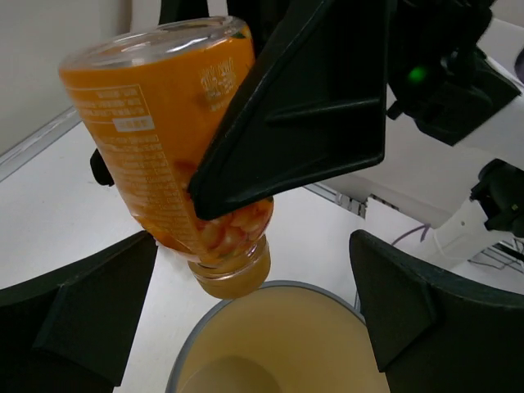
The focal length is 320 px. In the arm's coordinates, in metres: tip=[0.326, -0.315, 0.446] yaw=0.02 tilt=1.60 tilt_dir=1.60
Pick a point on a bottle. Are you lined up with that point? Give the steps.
Bottle: pixel (151, 92)
Where the gripper would land if lowered straight down: (251, 235)
Offset right in the image ≈ -0.047 m
Offset up in the image ≈ -0.010 m (measured in the arm's xy plane; from this camera angle, the point appears above the landing spot)
Image right, in the arm's axes = (cos(yaw), sin(yaw)) = (cos(0.02), sin(0.02)) = (1.000, 0.020)
Image up, in the arm's axes = (-sin(yaw), cos(yaw)) = (-0.020, 1.000)
Move = offset right * image right + offset up * image up = -0.047 * (1.000, 0.020) + (-0.010) * (-0.020, 1.000) = (-0.047, -0.011) m
New position = tip + move = (0.326, -0.315) + (-0.047, -0.011) = (0.279, -0.326) m
Length of the move = sqrt((-0.047)^2 + (-0.011)^2) = 0.048 m
Lined up (within 0.02 m)? 0.048 >= 0.02, so no
